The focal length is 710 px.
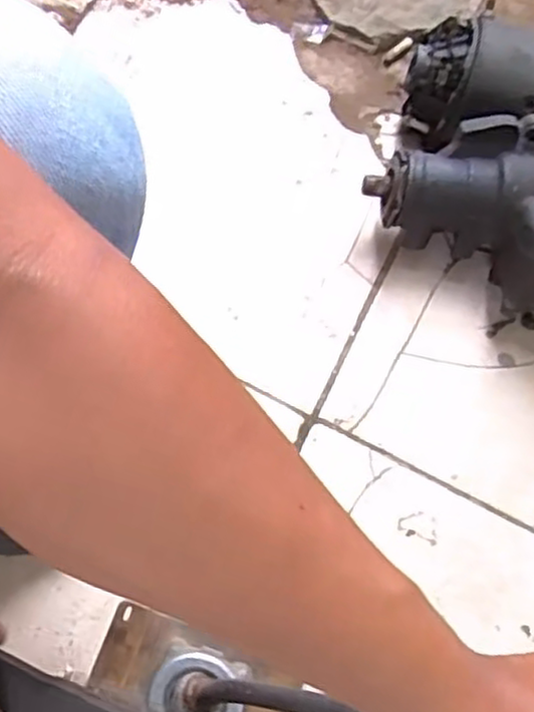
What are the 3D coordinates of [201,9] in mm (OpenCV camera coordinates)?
(-76, -362, 799)

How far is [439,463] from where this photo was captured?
0.657 m

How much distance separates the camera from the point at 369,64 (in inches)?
31.30

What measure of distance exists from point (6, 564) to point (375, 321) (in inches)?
15.83

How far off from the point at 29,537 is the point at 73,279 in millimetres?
81

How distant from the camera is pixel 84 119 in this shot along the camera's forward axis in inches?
9.29

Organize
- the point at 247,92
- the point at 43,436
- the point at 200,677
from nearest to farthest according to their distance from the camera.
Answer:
the point at 43,436, the point at 200,677, the point at 247,92

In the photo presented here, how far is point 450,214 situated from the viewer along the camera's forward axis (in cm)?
67.3

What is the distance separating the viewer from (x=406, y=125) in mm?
770

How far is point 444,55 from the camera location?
0.703m

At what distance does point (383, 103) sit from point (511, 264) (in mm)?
238

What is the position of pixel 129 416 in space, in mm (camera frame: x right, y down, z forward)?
(-38, 17, 189)

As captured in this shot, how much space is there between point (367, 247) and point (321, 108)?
0.520 feet

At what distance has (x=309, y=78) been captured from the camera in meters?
0.782

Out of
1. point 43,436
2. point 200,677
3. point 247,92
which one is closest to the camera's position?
point 43,436

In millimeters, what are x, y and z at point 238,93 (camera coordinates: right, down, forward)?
(-35, -267, 774)

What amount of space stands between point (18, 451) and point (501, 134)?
573 mm

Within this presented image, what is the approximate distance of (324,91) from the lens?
777mm

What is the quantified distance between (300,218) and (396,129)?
0.144 metres

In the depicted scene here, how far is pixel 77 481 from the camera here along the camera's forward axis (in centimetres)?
19.2

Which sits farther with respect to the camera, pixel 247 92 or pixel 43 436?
pixel 247 92

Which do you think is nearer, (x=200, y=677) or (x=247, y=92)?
(x=200, y=677)
